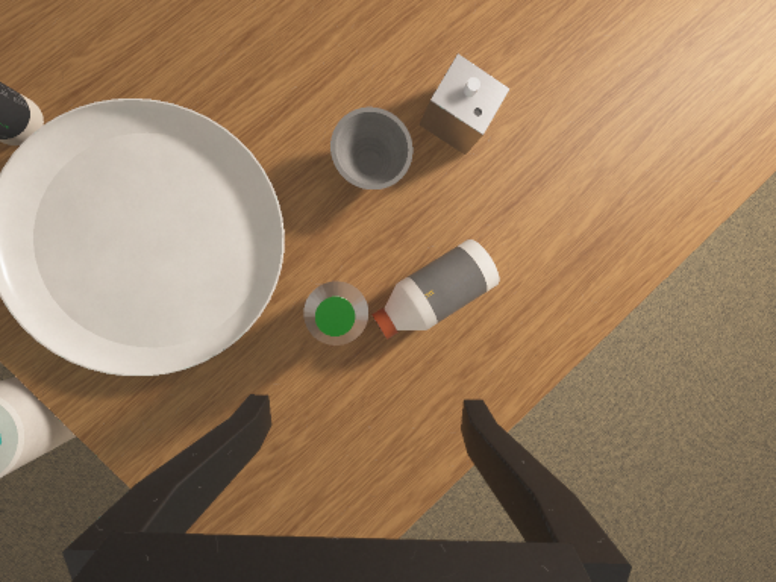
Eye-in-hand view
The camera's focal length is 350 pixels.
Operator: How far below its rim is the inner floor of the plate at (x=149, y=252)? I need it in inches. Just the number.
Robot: 0.8
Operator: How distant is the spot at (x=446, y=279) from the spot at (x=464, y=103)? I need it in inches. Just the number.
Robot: 6.8
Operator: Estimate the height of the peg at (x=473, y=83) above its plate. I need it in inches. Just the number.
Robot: 0.4
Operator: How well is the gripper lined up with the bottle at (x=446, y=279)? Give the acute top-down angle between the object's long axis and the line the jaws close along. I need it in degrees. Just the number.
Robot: 33
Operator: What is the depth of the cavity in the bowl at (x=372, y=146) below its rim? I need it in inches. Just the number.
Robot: 1.6
